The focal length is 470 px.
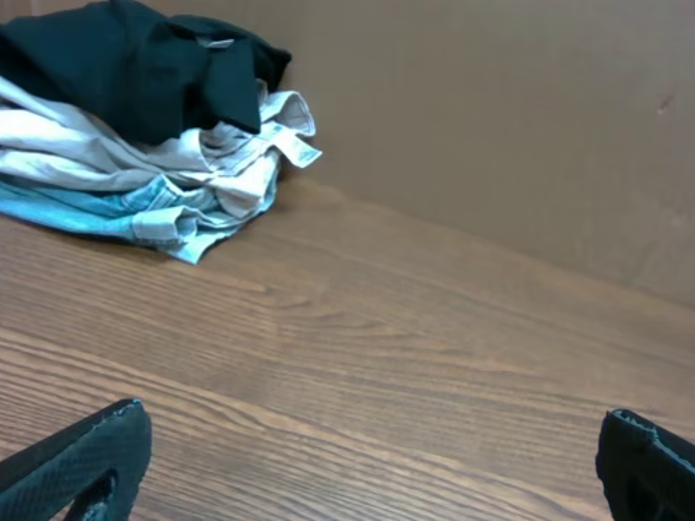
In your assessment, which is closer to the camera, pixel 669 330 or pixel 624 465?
pixel 624 465

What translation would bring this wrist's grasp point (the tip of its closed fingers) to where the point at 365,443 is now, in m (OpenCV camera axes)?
(0.006, 0.082, 0.202)

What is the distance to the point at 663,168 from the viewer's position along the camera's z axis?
0.53 metres

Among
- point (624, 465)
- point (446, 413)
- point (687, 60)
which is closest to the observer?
point (624, 465)

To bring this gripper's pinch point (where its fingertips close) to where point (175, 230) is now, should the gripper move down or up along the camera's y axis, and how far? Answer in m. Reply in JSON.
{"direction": "up", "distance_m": 0.057}

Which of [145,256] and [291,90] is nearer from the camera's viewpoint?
[145,256]

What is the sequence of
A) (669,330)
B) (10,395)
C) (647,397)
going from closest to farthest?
1. (10,395)
2. (647,397)
3. (669,330)

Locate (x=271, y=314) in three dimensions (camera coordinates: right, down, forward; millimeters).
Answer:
(-59, 43, 376)

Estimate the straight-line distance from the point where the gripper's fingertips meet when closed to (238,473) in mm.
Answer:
194

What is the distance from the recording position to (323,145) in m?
0.59

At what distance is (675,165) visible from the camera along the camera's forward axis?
1.729 feet

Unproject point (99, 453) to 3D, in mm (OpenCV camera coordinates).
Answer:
(-42, 33, 82)

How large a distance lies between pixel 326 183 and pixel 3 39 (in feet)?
1.14

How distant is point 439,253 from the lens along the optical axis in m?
0.54

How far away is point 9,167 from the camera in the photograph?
36.8cm

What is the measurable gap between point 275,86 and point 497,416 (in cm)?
42.5

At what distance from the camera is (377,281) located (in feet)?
1.51

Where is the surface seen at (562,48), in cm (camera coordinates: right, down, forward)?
(22.8, -22.5, 48.3)

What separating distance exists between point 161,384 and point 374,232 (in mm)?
308

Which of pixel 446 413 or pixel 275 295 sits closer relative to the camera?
pixel 446 413

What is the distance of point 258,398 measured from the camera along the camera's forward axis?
0.30 meters

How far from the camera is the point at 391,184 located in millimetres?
605

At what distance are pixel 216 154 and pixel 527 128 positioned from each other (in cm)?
34.9

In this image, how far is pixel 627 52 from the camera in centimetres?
47.3

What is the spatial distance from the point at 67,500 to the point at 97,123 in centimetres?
36.3

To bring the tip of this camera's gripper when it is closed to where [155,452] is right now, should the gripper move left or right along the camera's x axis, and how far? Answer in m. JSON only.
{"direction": "left", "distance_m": 0.108}

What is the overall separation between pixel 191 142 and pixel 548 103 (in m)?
0.38
